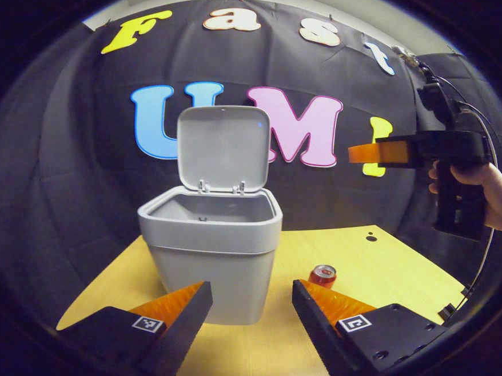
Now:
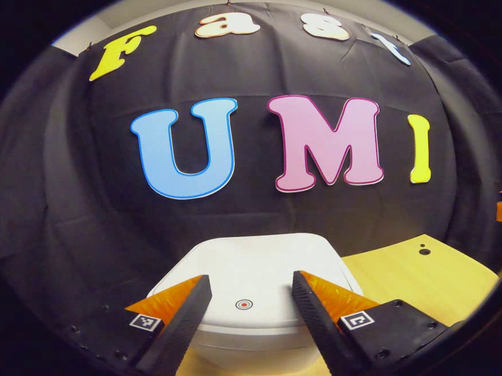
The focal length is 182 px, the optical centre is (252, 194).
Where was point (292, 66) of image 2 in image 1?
[276, 63]
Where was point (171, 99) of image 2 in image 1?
[170, 77]
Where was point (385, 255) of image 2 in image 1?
[333, 232]
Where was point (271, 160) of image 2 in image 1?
hidden
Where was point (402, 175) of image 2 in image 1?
[355, 165]
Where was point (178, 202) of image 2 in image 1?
[160, 162]
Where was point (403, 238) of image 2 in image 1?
[353, 223]
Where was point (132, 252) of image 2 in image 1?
[111, 208]
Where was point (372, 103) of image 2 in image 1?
[337, 102]
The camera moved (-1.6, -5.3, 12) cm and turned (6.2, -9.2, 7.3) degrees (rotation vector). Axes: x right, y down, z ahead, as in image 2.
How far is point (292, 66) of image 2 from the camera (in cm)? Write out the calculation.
In image 1: (276, 63)
Lens distortion: too large to triangulate
Depth ≈ 40.4 cm
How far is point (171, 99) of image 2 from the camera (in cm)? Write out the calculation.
In image 1: (170, 77)
Lens distortion: too large to triangulate
Depth ≈ 42.7 cm
